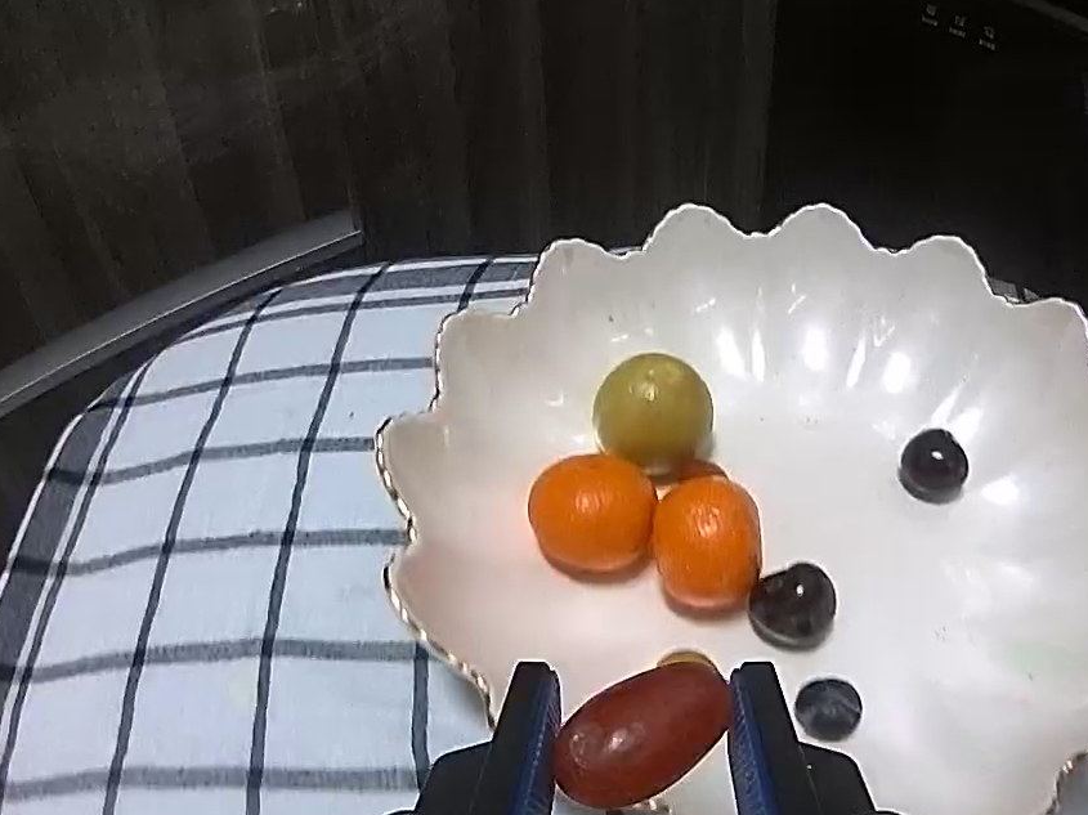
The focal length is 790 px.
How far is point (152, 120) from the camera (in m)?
0.436
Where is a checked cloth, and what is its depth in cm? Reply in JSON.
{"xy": [197, 676], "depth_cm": 26.3}
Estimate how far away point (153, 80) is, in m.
0.417
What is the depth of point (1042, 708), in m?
0.235
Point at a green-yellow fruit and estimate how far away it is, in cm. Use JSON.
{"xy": [654, 415], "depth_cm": 29.8}
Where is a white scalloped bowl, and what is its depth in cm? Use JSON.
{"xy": [998, 618], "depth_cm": 27.3}
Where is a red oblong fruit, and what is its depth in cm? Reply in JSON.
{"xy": [626, 746], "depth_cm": 10.9}
